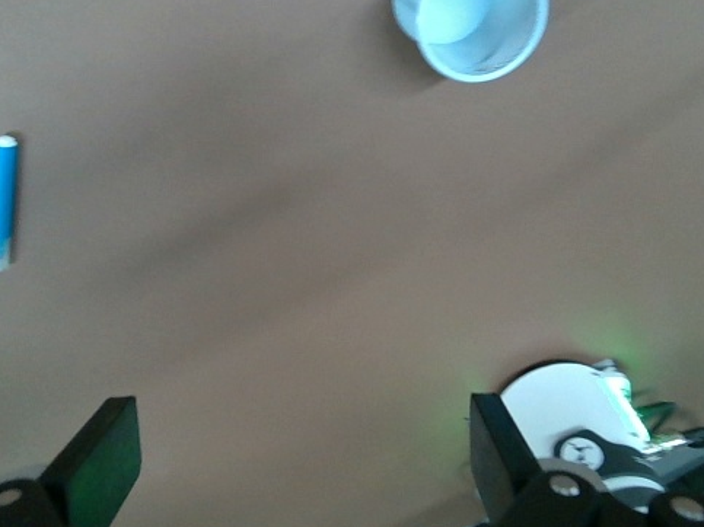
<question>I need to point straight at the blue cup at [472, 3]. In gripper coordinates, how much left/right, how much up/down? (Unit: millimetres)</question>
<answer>It's 121 mm right and 184 mm up.</answer>
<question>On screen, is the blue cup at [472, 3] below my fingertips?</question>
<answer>No.</answer>
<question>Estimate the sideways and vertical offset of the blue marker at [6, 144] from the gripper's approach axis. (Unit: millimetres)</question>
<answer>It's 264 mm left and 69 mm up.</answer>
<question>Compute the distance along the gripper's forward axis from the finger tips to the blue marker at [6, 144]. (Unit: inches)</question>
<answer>Around 12.3 in to go.</answer>
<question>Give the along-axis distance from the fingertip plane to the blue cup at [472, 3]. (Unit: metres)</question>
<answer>0.318 m more.</answer>
